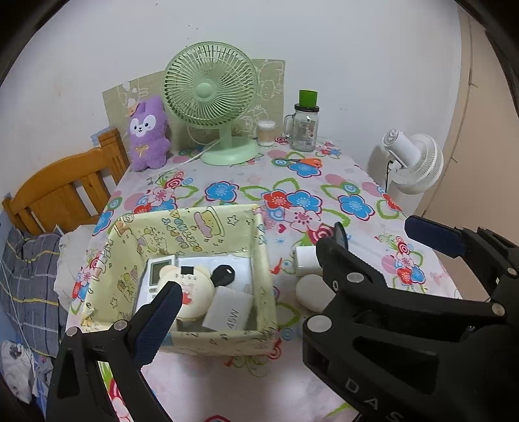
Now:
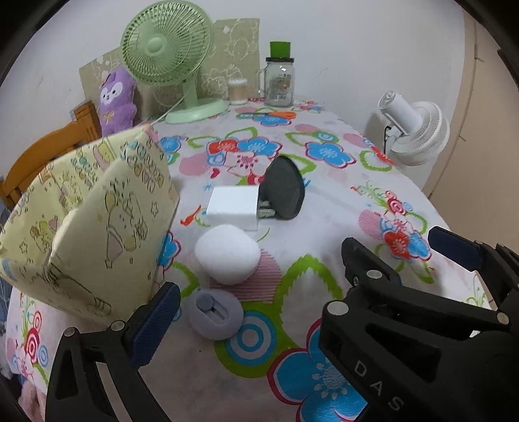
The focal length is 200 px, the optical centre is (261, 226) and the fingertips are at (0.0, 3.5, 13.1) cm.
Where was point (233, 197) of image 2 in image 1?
[312, 255]
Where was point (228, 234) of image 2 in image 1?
[316, 282]
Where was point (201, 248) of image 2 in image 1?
[302, 294]
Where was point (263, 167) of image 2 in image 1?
[316, 223]
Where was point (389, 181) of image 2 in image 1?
[398, 227]
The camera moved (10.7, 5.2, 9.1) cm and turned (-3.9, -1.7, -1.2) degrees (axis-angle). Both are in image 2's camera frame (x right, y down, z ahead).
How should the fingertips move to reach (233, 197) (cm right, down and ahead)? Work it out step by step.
In image 1: (312, 255)
Lens distortion: small
With the camera's turn undone = (312, 255) rotated by (3.9, 1.7, 1.2) degrees = (317, 243)
Shift in x = 317 - 233 = 84 px
Pixels from centre = 317 - 261 = 56 px
Depth = (focal length × move right - pixels from centre × move ahead) / shift = (200 × 10.7 - 56 × 9.1) / 84 = (2140 - 509.6) / 84 = 1630.4 / 84 = 19.4 cm
Right of the camera = (x - centre x) × depth / focal length = (233 - 261) × 19.4 / 200 = -2.7 cm
Down from the camera = (y - centre y) × depth / focal length = (197 - 226) × 19.4 / 200 = -2.8 cm
Offset = (right, down, depth) - fingertips = (-2.7, -2.8, 19.4) - (0.0, 3.5, 13.1) = (-2.7, -6.3, 6.3) cm
Would the fingertips close on that exact spot? no
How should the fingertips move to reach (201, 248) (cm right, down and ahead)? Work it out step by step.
In image 1: (302, 294)
Lens distortion: small
With the camera's turn undone = (302, 294) rotated by (3.9, 1.7, 1.2) degrees = (306, 280)
Shift in x = 306 - 201 = 105 px
Pixels from centre = 306 - 261 = 45 px
Depth = (focal length × move right - pixels from centre × move ahead) / shift = (200 × 10.7 - 45 × 9.1) / 105 = (2140 - 409.5) / 105 = 1730.5 / 105 = 16.5 cm
Right of the camera ≈ -5.1 cm
Down from the camera ≈ 1.9 cm
Offset = (right, down, depth) - fingertips = (-5.1, 1.9, 16.5) - (0.0, 3.5, 13.1) = (-5.1, -1.6, 3.4) cm
Would the fingertips close on that exact spot? no
